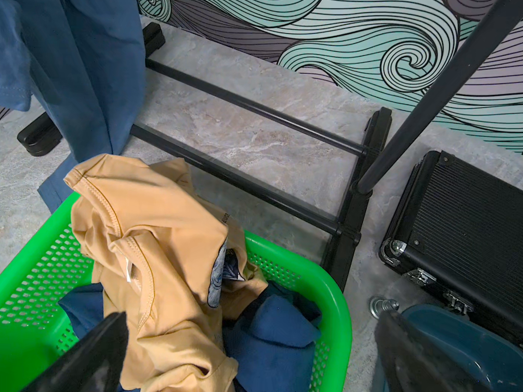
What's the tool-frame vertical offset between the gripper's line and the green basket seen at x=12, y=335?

down 19.7cm

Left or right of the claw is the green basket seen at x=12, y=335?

left

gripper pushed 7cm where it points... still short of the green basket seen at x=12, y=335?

yes

